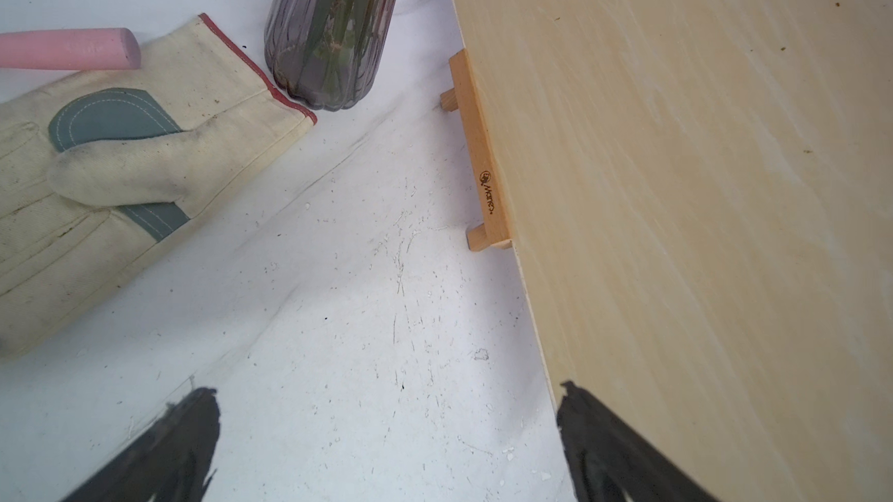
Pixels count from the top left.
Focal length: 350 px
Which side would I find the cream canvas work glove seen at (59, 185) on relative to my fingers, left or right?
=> left
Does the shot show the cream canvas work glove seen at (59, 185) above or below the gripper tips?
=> above
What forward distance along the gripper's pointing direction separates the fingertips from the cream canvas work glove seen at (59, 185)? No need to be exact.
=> 0.13 m
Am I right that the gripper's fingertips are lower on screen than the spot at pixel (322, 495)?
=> no
